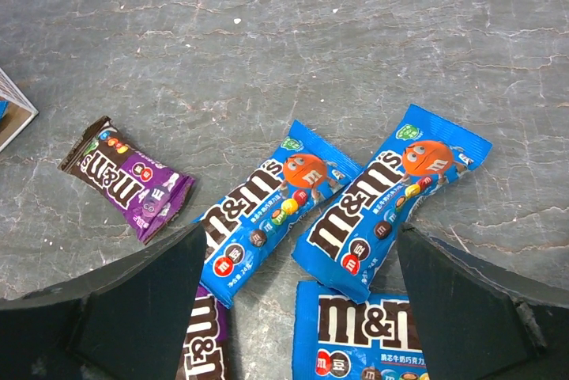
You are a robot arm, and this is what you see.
If this picture were projected onto a screen, which side would the blue packet at [431, 150] be on for the audience in front: left or right? Answer: Right
In a mirror-image copy of the picture, is the blue packet at [431, 150] farther right than the glossy purple-brown candy packet at [203, 359]? Answer: No
I want to add a text label beside the glossy purple-brown candy packet at [203, 359] on its side facing the gripper. Should it go to the right or left of the glossy purple-brown candy packet at [203, 359]? Answer: Right
If pixel rows were numbered from the bottom of the photo upward, which of the blue packet at [431, 150] or the glossy purple-brown candy packet at [203, 359] would sit on a lower-numbered row? Answer: The glossy purple-brown candy packet
If someone looks at this photo as it is, which side, left or right, should they search for the dark purple candy bag at [145, 189]? Answer: Left
If every pixel's y were replaced by height minus y, which side would the dark purple candy bag at [145, 189] land on, right or left? Answer: Left
